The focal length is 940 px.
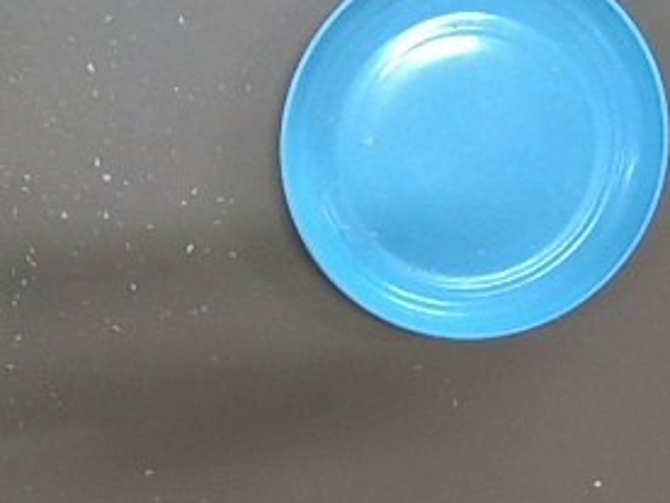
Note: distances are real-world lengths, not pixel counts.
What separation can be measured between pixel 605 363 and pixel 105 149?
29.9 centimetres

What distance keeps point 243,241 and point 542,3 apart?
0.195 meters

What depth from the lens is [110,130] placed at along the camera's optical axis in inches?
18.91

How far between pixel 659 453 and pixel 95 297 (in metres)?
0.332

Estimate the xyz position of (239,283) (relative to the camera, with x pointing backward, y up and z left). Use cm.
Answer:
(-50.3, -1.7, 5.2)

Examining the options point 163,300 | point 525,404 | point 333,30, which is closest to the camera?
point 333,30

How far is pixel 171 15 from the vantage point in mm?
473

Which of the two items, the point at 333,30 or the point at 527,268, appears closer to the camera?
the point at 333,30

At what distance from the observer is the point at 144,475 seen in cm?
51.7

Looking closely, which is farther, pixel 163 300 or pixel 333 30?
pixel 163 300

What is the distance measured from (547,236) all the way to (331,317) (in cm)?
12.3

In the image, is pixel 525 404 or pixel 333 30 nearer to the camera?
pixel 333 30

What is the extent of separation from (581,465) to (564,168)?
17.4cm

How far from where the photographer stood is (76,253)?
1.608ft

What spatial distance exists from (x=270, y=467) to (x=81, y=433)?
0.106 meters

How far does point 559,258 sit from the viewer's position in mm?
505

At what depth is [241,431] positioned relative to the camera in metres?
0.518

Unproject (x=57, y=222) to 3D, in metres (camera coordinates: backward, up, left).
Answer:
(-0.486, 0.015, 0.145)

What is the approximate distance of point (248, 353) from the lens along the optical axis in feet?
1.676

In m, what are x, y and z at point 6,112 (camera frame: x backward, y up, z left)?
(-0.473, 0.070, 0.168)

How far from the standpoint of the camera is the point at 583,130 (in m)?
0.498

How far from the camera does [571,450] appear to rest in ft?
1.784

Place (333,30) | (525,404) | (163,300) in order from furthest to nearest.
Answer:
(525,404), (163,300), (333,30)
